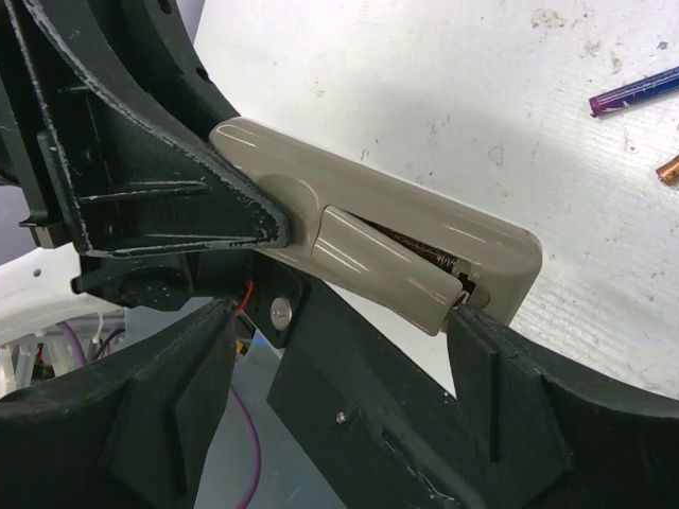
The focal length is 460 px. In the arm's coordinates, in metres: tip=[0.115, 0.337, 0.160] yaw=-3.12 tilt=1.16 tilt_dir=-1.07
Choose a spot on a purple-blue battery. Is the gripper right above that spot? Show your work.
Purple-blue battery: pixel (672, 80)
Spot straight below the gripper: (395, 307)
Error right in the picture ≈ 0.066 m
Error up in the picture ≈ 0.103 m
Picture right, in the arm's axes = (cos(yaw), sin(yaw)) = (cos(-3.12), sin(-3.12)) = (-1.000, -0.022)
Picture up, in the arm's axes = (-sin(yaw), cos(yaw)) = (0.022, -1.000)
Move = error right × picture right + error up × picture up = 0.066 × (-1.000, -0.022) + 0.103 × (0.022, -1.000) = (-0.064, -0.104) m
New position = tip + move = (0.115, 0.337) + (-0.064, -0.104) = (0.051, 0.233) m
Length of the move = √((-0.064)² + (-0.104)²) = 0.122 m
Lined up (within 0.02 m)? 0.122 ≥ 0.02, so no
